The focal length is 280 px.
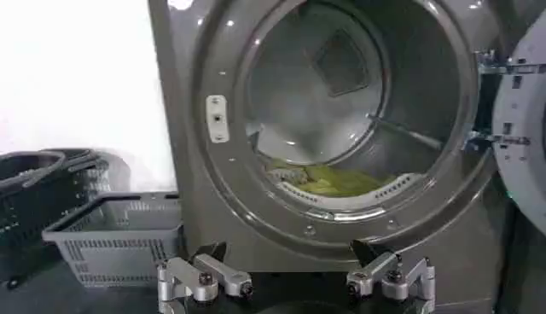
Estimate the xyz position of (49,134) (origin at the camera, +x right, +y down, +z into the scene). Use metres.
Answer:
(-0.090, -0.011, 0.112)

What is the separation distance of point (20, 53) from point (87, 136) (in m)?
0.036

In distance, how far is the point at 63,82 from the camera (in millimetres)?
106

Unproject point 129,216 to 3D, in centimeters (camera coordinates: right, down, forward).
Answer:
(-5.1, 2.0, 9.9)

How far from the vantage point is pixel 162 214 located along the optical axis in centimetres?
9.8

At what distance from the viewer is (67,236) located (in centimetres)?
7.6

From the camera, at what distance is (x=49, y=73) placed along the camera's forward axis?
0.105 metres

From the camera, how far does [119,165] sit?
11.6 cm

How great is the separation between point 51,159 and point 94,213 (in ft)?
0.090

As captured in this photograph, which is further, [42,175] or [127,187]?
[127,187]

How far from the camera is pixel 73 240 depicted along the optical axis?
0.252 feet

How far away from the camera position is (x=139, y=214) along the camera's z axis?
9.9cm

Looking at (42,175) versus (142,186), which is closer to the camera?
(42,175)

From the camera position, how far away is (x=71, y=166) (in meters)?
0.095

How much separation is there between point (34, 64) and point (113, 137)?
0.123ft

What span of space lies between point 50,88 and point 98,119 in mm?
20
